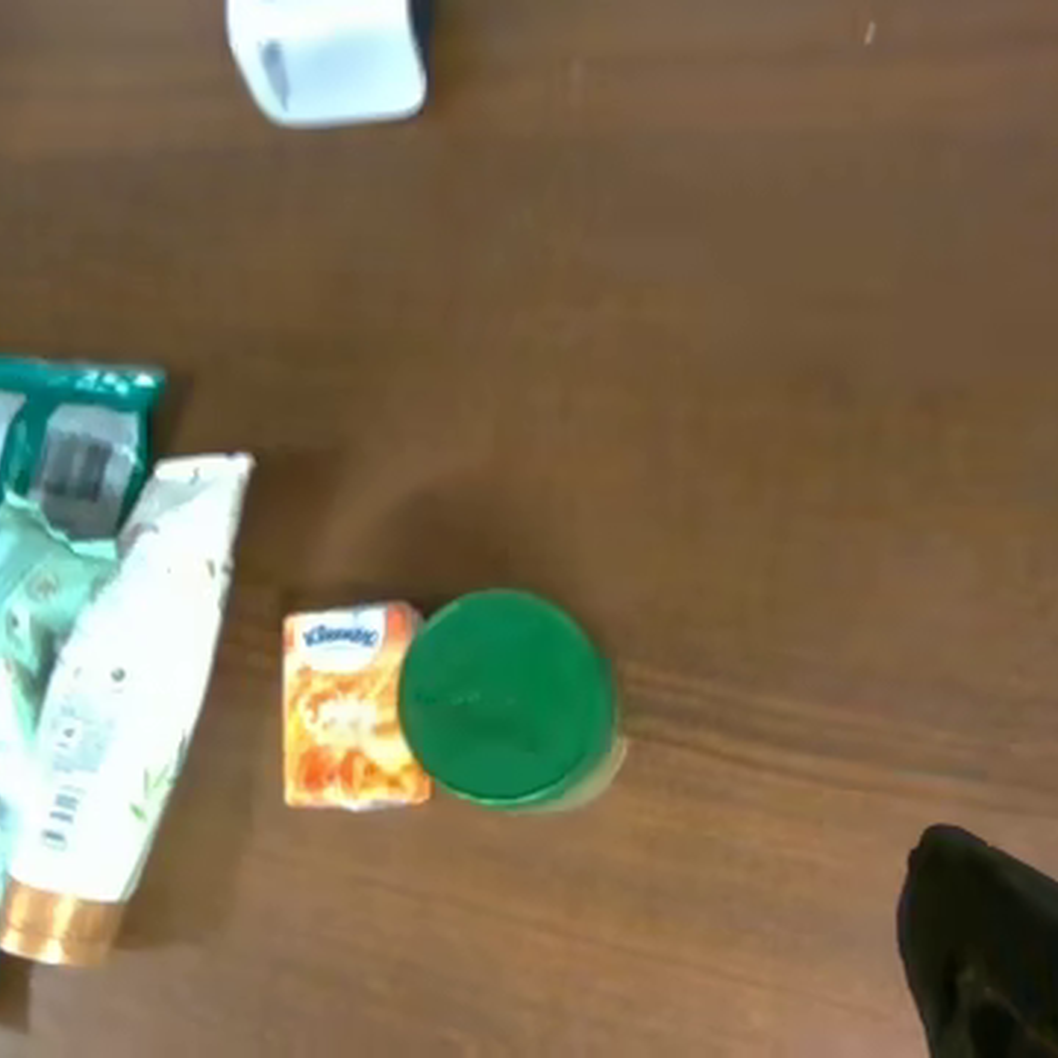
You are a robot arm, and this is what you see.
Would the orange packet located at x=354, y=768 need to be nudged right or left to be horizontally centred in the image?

right

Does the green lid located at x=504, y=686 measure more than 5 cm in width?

yes

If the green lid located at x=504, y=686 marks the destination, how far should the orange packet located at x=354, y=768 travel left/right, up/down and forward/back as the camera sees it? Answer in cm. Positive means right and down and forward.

[5.0, -4.3, -6.7]

